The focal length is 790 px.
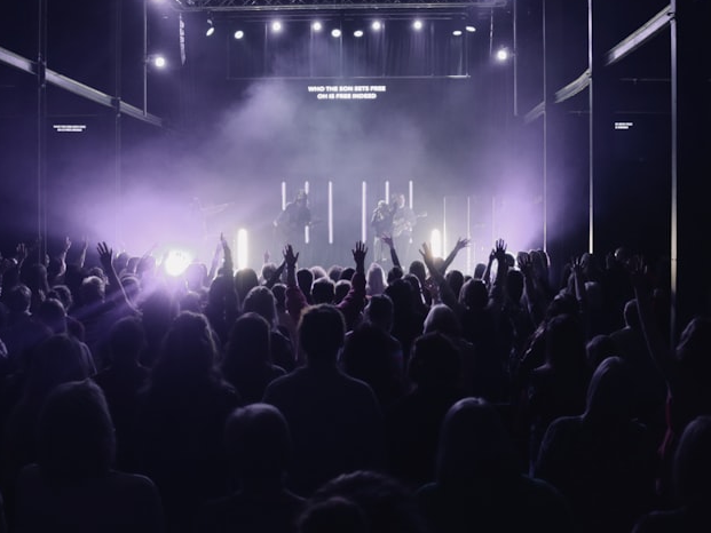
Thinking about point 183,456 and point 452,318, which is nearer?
point 183,456

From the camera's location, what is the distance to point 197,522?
2.14 m

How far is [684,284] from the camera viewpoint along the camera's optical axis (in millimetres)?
7090

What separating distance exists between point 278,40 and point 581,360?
16441 mm

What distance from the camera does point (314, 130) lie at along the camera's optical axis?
19.4 m

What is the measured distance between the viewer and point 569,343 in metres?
3.28

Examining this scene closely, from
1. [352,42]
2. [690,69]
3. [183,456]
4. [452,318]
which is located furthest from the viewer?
[352,42]

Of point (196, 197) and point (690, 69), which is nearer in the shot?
point (690, 69)

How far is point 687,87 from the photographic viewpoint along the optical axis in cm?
694

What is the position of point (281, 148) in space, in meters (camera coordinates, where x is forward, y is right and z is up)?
(19.45, -1.85, 2.95)

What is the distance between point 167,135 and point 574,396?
15801mm

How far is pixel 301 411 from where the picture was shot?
304 cm

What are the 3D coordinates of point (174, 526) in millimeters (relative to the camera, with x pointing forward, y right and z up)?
(2941, -671, -963)

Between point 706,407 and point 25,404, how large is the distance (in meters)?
2.73

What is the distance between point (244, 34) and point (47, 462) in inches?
693

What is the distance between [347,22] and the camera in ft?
59.7

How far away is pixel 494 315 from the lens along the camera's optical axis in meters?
5.01

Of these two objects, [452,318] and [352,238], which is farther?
[352,238]

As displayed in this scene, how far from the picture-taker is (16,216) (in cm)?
1490

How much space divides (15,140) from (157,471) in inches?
554

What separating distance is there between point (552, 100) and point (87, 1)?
917 centimetres

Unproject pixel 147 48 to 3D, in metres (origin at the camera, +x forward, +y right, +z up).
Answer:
(16.23, -4.36, 4.56)

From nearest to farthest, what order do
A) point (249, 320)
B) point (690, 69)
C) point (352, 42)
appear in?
point (249, 320) < point (690, 69) < point (352, 42)
